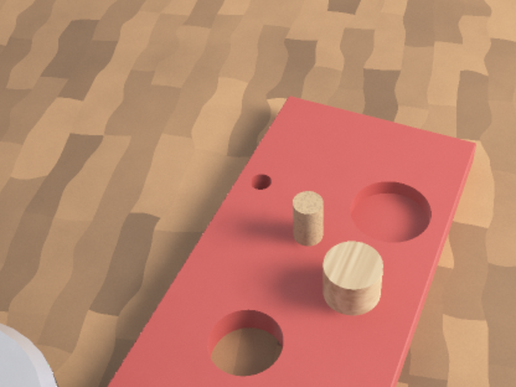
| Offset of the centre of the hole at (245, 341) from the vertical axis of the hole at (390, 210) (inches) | 3 |
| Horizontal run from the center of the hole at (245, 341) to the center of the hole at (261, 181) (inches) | 3 |
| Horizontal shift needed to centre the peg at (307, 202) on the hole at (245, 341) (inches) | 2 |
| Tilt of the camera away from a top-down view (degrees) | 43 |
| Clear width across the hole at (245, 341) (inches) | 1 |
